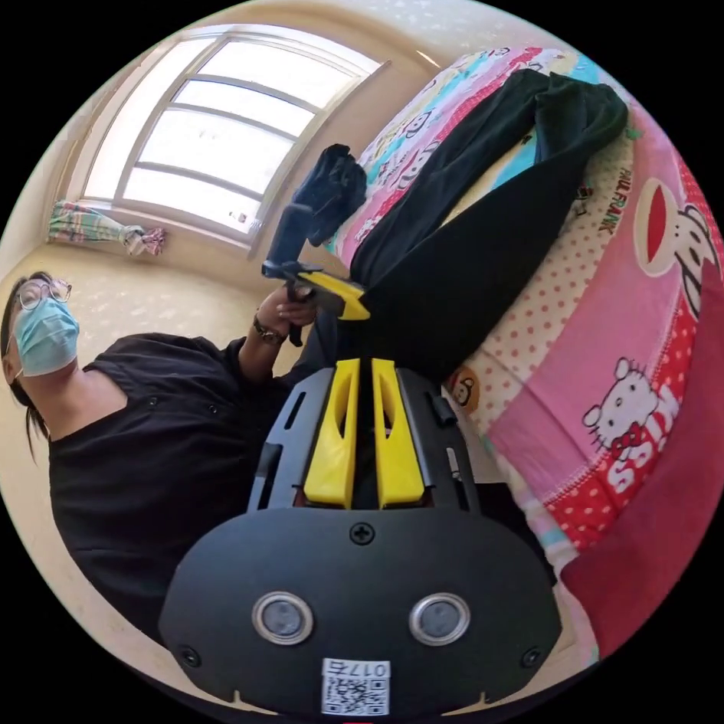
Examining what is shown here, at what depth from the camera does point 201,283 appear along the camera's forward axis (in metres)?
1.273

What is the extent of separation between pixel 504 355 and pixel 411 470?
0.215 meters

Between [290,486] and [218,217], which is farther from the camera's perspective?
[218,217]

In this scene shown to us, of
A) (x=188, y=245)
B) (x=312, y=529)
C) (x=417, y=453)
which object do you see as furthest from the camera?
(x=188, y=245)

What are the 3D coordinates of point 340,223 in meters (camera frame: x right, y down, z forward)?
(-0.084, -0.540, 0.734)

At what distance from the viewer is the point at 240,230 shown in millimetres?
1313

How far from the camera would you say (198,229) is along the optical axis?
114.4cm

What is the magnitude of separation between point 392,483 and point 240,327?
4.589 feet

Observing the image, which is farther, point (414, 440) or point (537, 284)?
point (537, 284)

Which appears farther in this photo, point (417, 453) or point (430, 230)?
point (430, 230)

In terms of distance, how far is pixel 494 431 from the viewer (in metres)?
0.217

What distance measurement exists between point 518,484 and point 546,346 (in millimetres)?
159

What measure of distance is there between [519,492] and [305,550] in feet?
0.878

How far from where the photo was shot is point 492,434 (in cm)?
22.1

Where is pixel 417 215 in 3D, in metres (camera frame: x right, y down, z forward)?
(0.116, -0.304, 0.378)

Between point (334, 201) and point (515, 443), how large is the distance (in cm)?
85.3

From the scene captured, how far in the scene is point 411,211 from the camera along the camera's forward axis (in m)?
0.390

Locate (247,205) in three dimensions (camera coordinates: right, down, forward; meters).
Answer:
(-0.873, -1.195, 1.241)

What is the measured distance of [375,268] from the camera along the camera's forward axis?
46.6 cm

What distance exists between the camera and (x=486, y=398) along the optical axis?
0.229 m

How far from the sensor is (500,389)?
0.213m

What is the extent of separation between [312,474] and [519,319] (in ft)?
0.860

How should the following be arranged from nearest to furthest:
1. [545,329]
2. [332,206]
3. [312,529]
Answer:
[312,529]
[545,329]
[332,206]
